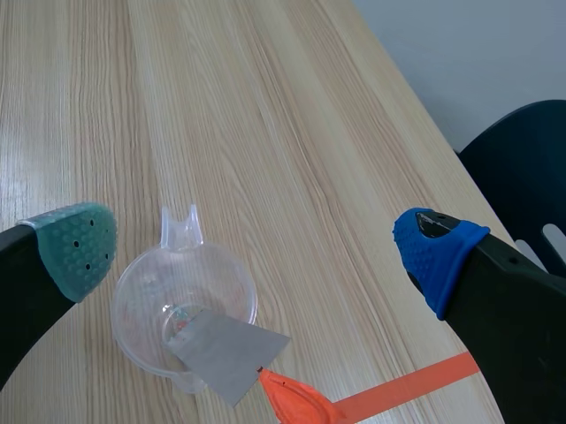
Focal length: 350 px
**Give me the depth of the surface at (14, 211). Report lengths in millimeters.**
332 mm

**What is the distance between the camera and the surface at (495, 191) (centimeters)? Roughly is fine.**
57 cm

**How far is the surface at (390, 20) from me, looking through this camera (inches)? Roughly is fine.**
32 in

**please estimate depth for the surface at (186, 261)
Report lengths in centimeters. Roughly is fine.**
26 cm

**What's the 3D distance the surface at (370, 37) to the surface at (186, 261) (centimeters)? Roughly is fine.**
53 cm

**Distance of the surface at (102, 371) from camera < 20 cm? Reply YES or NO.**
NO

